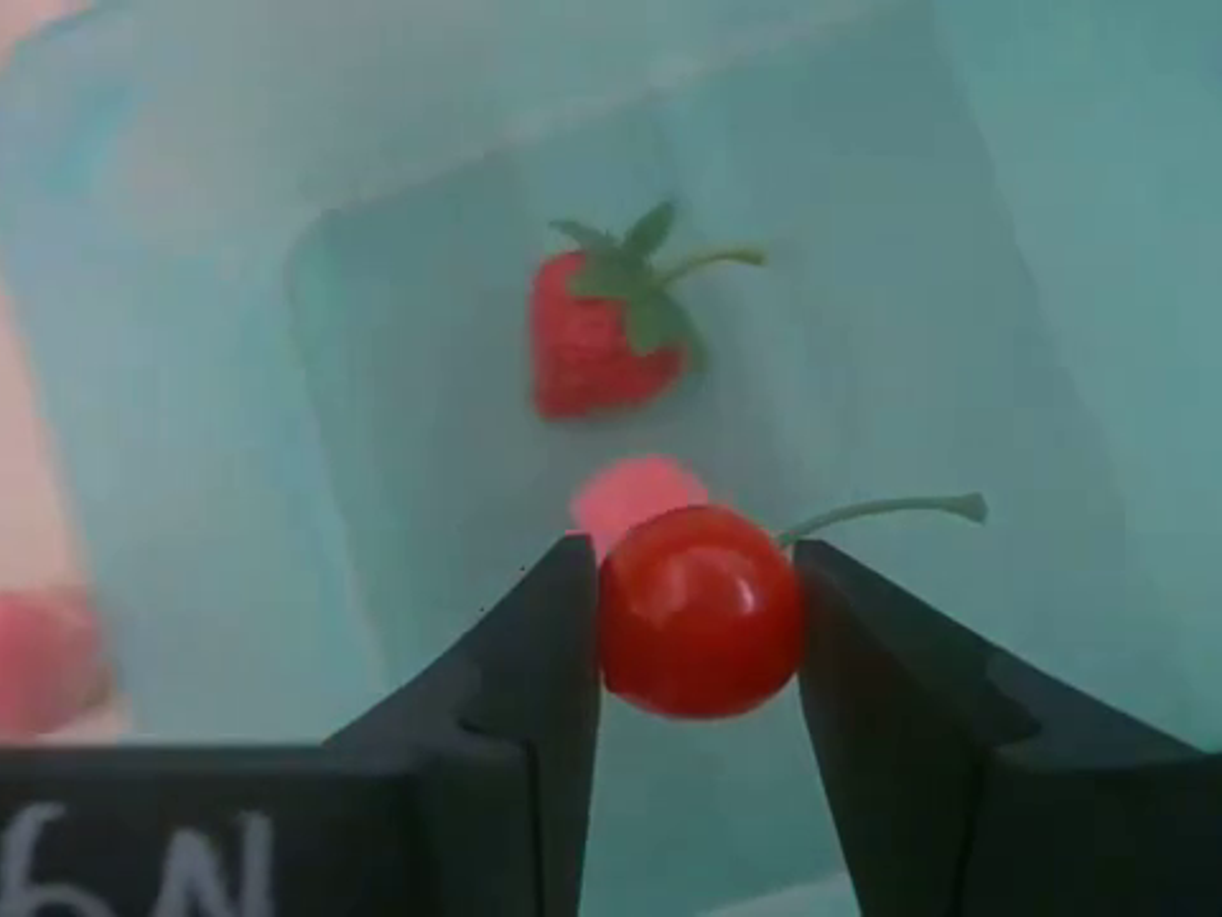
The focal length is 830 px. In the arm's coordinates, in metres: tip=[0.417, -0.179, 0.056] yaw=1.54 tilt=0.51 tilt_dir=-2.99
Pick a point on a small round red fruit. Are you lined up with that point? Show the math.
Small round red fruit: at (698, 584)
Going straight down, the gripper lands at: (684, 597)
Offset right in the image: about 0.002 m
Offset up in the image: about 0.002 m
Image right, in the arm's axes = (cos(yaw), sin(yaw)) = (cos(1.54), sin(1.54)) = (0.031, 1.000)
Image up, in the arm's axes = (-sin(yaw), cos(yaw)) = (-1.000, 0.031)
Move = offset right * image right + offset up * image up = 0.002 * (0.031, 1.000) + 0.002 * (-1.000, 0.031) = (-0.002, 0.002) m
Target = tip + move = (0.417, -0.179) + (-0.002, 0.002) = (0.415, -0.177) m
Distance to move = sqrt((-0.002)^2 + 0.002^2) = 0.003 m
Lined up (within 0.02 m)? 0.003 < 0.02, so yes
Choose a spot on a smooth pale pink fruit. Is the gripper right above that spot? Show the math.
Smooth pale pink fruit: at (21, 671)
Going straight down, the gripper lands at: (684, 597)
Offset right in the image: about -0.133 m
Offset up in the image: about -0.018 m
Image right, in the arm's axes = (cos(yaw), sin(yaw)) = (cos(1.54), sin(1.54)) = (0.031, 1.000)
Image up, in the arm's axes = (-sin(yaw), cos(yaw)) = (-1.000, 0.031)
Move = offset right * image right + offset up * image up = -0.133 * (0.031, 1.000) + (-0.018) * (-1.000, 0.031) = (0.014, -0.134) m
Target = tip + move = (0.417, -0.179) + (0.014, -0.134) = (0.431, -0.313) m
Distance to move = sqrt(0.014^2 + (-0.134)^2) = 0.135 m
Lined up (within 0.02 m)? 0.135 >= 0.02, so no
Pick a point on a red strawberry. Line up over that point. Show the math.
Red strawberry: at (614, 332)
Going straight down, the gripper lands at: (684, 597)
Offset right in the image: about -0.012 m
Offset up in the image: about 0.047 m
Image right, in the arm's axes = (cos(yaw), sin(yaw)) = (cos(1.54), sin(1.54)) = (0.031, 1.000)
Image up, in the arm's axes = (-sin(yaw), cos(yaw)) = (-1.000, 0.031)
Move = offset right * image right + offset up * image up = -0.012 * (0.031, 1.000) + 0.047 * (-1.000, 0.031) = (-0.047, -0.011) m
Target = tip + move = (0.417, -0.179) + (-0.047, -0.011) = (0.370, -0.190) m
Distance to move = sqrt((-0.047)^2 + (-0.011)^2) = 0.048 m
Lined up before moving (within 0.02 m)? 0.048 >= 0.02, so no
